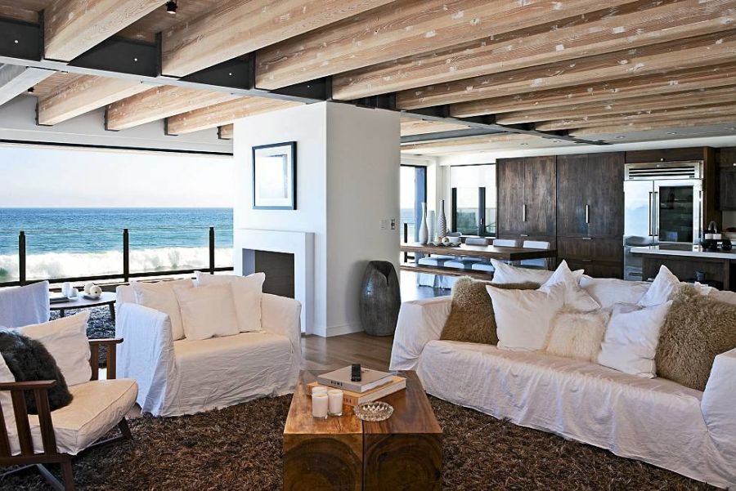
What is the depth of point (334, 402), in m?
2.82
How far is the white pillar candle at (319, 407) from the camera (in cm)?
277.5
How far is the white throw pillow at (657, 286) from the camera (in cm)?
374.3
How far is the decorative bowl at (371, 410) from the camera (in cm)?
281.8
